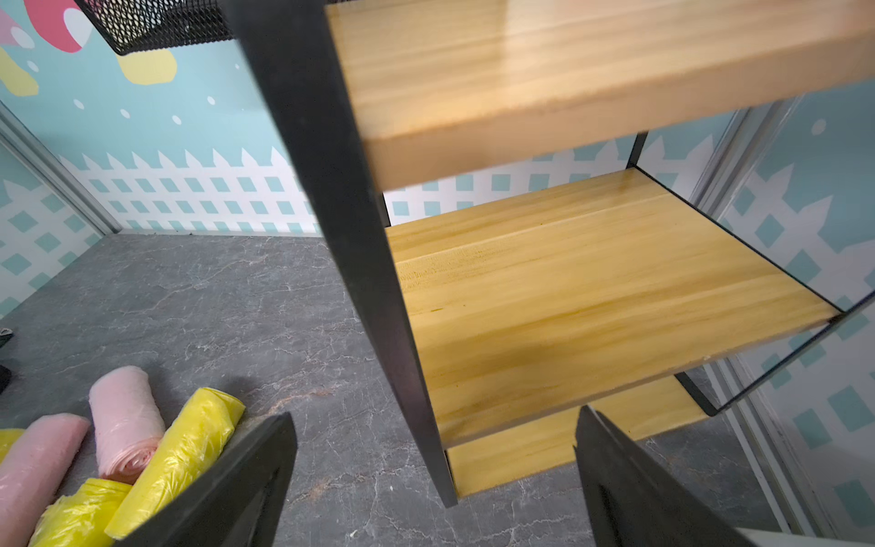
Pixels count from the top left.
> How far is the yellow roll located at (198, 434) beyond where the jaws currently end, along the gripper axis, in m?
0.156
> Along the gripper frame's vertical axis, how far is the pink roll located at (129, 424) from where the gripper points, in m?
down 0.218
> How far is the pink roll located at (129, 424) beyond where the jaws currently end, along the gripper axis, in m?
0.169
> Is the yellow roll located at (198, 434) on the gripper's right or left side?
left
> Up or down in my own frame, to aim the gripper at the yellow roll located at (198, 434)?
down
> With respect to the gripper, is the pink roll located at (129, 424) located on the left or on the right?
left
